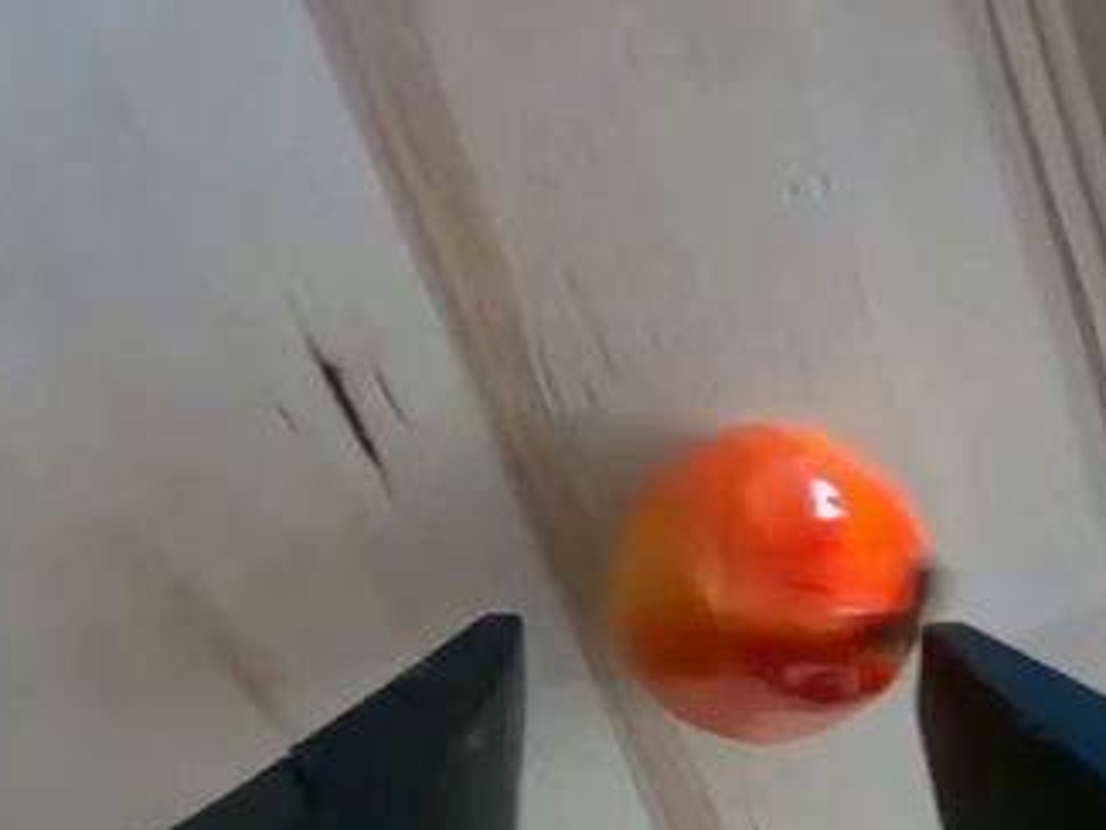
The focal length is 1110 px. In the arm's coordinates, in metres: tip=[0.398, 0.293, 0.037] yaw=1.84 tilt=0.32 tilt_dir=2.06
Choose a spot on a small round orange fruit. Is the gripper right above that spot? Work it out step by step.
Small round orange fruit: at (763, 576)
Spot straight below the gripper: (718, 677)
Gap right in the image ≈ 0.004 m
Gap up in the image ≈ 0.010 m
Image right, in the arm's axes = (cos(yaw), sin(yaw)) = (cos(1.84), sin(1.84)) = (-0.266, 0.964)
Image up, in the arm's axes = (-sin(yaw), cos(yaw)) = (-0.964, -0.266)
Move = gap right × image right + gap up × image up = 0.004 × (-0.266, 0.964) + 0.010 × (-0.964, -0.266) = (-0.011, 0.001) m
New position = tip + move = (0.398, 0.293) + (-0.011, 0.001) = (0.387, 0.294) m
Length of the move = √((-0.011)² + 0.001²) = 0.011 m
Lined up (within 0.02 m)? 0.011 < 0.02, so yes
